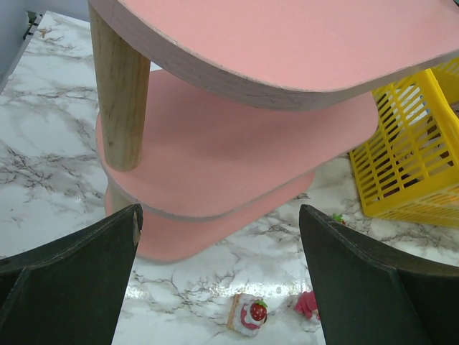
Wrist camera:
Along where the gripper points, the separation between its tips and the cake toy is 1.3 cm.
The gripper's remaining advance to be level with the wooden shelf post is 6.5 cm.
The TCP must translate sideways to align with the wooden shelf post, by 6.2 cm to the left.
For the fingers to line up with the cake toy, the hand should shift 2.7 cm to the right.
